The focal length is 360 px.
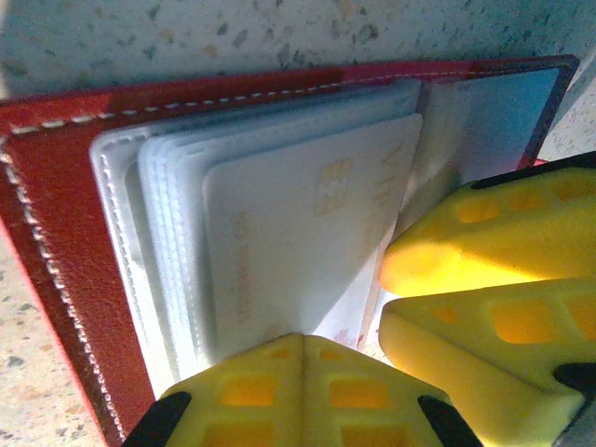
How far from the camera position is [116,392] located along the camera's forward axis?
0.074m

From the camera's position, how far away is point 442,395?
6.4 centimetres

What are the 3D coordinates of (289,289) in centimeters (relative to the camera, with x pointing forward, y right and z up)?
(7.9, -0.2, -1.4)

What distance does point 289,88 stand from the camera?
0.065m

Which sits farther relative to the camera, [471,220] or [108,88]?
[471,220]

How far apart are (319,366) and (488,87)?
0.281ft

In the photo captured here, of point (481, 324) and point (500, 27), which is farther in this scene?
point (500, 27)

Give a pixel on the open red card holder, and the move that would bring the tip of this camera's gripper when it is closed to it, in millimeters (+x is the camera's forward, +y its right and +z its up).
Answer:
(56, 206), offset (-43, -35, 37)

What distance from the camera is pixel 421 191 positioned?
9.9cm

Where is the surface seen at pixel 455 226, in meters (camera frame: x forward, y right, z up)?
(0.097, 0.042, -0.001)

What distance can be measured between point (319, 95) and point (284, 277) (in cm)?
3.7

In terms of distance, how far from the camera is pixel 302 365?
2.93 inches

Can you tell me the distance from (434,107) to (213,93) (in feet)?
0.180

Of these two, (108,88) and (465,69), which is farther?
(465,69)

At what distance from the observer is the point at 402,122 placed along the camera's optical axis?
0.253 ft

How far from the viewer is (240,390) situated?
0.072 m

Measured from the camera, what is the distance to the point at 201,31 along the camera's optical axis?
5.4cm
